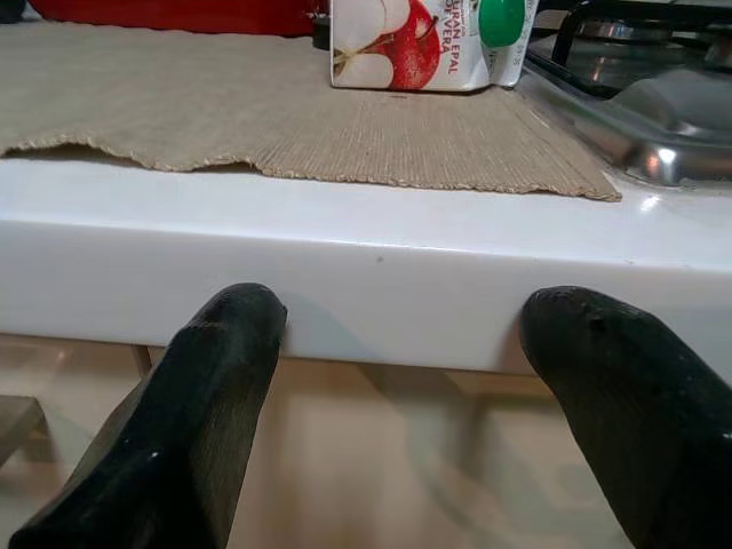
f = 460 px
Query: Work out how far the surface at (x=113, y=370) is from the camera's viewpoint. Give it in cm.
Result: 15.2
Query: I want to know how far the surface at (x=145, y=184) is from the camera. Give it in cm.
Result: 12.0
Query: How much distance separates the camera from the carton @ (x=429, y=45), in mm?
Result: 218
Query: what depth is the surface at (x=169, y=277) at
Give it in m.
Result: 0.109
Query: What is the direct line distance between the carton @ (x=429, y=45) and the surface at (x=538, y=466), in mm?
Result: 188
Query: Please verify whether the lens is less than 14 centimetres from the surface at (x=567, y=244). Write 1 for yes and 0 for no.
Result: 1
